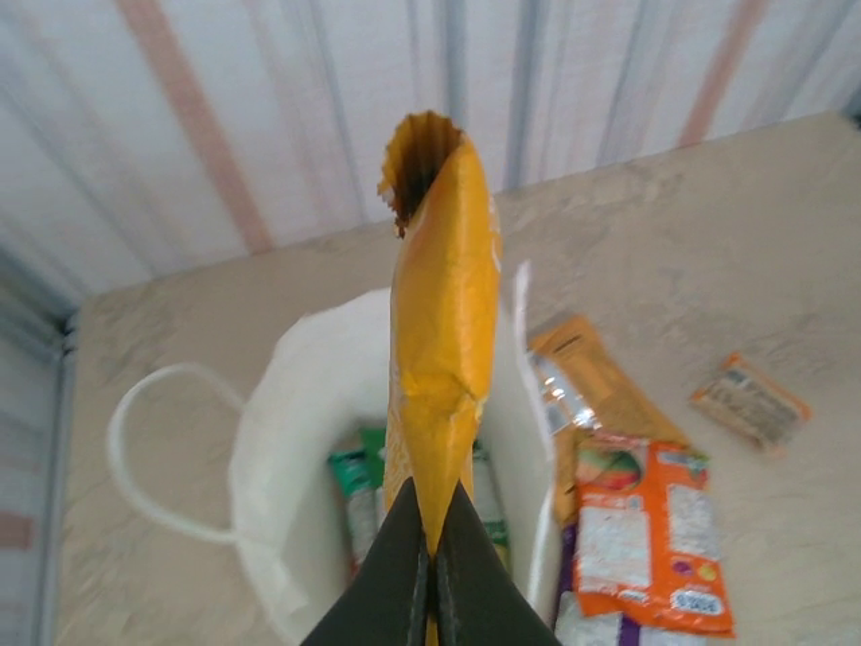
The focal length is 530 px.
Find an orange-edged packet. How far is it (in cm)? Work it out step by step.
Pixel: (647, 564)
Opposite edges: (578, 532), (715, 535)
Span in the image = sqrt((715 - 578)**2 + (535 - 532)**2) = 137 px
Actual span ~ 12.3 cm
Depth = focal length * actual span / span in the image = 530 * 12.3 / 137 = 47.6 cm
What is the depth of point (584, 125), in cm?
66.7
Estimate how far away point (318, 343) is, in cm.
36.0
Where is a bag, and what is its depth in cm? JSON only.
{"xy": [324, 384], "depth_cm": 40.9}
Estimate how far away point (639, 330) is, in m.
0.606
